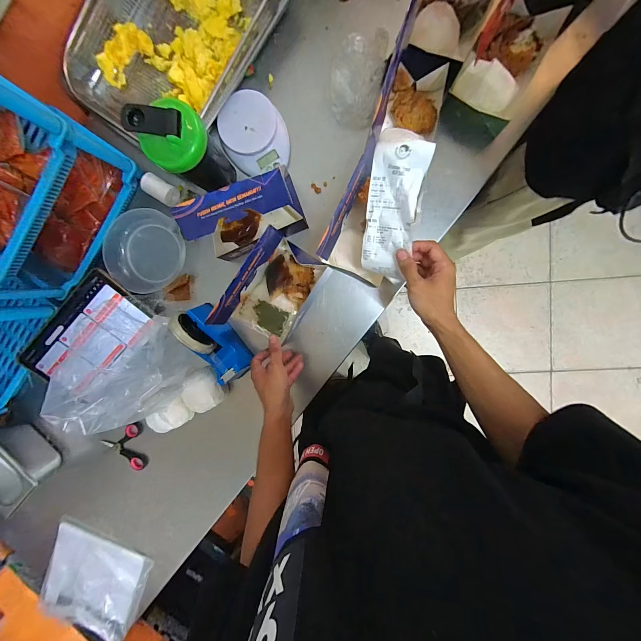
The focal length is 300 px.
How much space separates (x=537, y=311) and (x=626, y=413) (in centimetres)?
57.2

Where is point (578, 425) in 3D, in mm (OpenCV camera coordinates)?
(280, 114, 321)

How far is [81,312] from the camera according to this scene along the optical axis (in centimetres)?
57.2

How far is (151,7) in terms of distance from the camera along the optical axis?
0.544m

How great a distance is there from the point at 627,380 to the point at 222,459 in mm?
1654

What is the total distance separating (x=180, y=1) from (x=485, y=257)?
4.206ft

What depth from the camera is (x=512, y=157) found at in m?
0.521

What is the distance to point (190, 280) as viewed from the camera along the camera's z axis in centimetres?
60.2

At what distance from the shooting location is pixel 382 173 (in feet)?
1.383

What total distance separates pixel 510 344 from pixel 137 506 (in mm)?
1460

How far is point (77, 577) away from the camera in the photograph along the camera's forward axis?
2.190 ft

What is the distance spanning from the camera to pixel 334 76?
0.506 metres

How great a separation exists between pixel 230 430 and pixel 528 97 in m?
0.962

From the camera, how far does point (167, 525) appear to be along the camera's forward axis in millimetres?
683

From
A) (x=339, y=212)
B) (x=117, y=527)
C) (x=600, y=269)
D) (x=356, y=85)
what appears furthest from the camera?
(x=600, y=269)

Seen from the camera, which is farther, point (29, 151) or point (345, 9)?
point (345, 9)

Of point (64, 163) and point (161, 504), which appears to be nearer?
point (64, 163)

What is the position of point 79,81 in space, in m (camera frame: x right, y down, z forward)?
(-0.444, -0.442, 0.546)

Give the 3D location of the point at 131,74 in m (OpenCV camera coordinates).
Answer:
(-0.358, -0.464, 0.559)

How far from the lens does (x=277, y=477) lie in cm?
43.5

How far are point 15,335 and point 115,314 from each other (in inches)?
11.98

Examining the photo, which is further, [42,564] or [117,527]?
[42,564]

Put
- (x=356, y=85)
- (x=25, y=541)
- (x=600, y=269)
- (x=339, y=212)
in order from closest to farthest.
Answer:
(x=339, y=212) → (x=356, y=85) → (x=25, y=541) → (x=600, y=269)
